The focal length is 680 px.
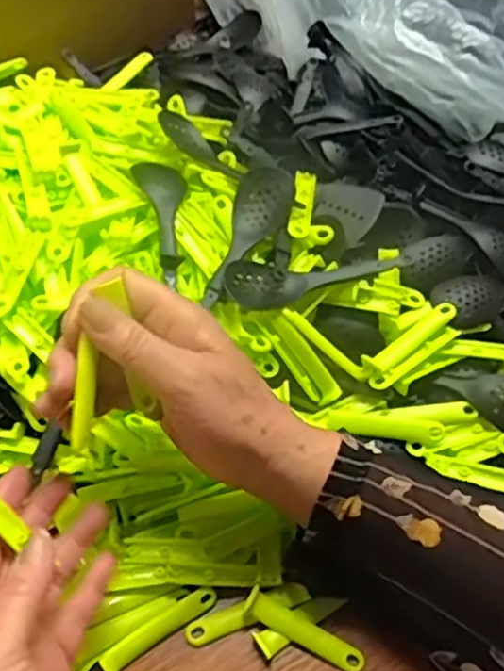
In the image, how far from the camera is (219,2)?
0.709m

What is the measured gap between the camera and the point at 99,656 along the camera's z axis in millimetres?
367

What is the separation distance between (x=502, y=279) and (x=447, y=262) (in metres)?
0.043

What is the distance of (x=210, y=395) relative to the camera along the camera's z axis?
1.080 feet

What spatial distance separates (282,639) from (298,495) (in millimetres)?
98

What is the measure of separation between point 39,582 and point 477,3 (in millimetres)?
537

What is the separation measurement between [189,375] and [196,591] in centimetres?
14.7

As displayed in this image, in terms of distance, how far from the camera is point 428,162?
53.5 centimetres

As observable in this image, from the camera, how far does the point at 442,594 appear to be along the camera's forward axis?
344mm

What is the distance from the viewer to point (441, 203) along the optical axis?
523mm

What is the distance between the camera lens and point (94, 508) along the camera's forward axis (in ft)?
1.212

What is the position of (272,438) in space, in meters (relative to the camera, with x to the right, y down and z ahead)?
(0.010, 0.052, 0.341)

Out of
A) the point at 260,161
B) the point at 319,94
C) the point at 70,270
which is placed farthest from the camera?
the point at 319,94

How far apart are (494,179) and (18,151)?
0.355 meters

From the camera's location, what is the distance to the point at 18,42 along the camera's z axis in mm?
645

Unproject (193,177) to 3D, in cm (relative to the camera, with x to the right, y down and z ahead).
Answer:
(-4.2, -11.2, 50.2)

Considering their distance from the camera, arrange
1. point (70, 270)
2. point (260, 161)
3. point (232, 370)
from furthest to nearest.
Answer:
point (260, 161) > point (70, 270) > point (232, 370)

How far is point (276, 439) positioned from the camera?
1.122ft

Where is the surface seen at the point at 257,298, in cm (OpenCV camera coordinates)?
(0.3, -2.4, 45.8)

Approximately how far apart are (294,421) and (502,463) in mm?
170

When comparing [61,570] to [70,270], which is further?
[70,270]

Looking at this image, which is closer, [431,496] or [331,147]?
[431,496]
